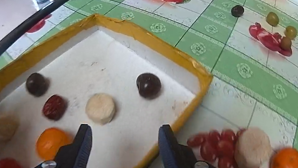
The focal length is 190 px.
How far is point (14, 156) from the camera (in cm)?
17.4
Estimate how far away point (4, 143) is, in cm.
18.3
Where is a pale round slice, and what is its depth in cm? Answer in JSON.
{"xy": [100, 108], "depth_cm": 18.3}
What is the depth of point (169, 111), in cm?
18.8
